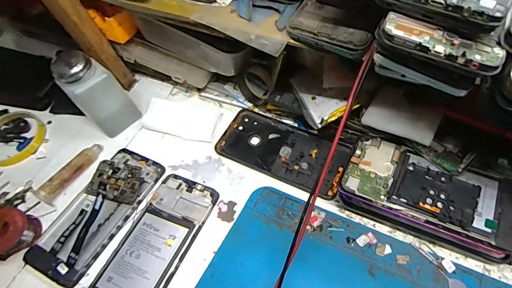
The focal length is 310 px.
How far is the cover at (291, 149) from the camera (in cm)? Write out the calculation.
Edges: (225, 130), (342, 174)
Physical size ≈ 15.5 cm
Size in pixels = √((342 − 225)² + (174 − 130)²) = 125 px
Depth = focal length × physical size / size in pixels = 310 × 15.5 / 125 = 38.4 cm
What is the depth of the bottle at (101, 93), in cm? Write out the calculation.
Edges: (58, 50), (128, 127)
Physical size ≈ 13.2 cm
Size in pixels = √((128 − 58)² + (127 − 50)²) = 104 px
Depth = focal length × physical size / size in pixels = 310 × 13.2 / 104 = 39.3 cm
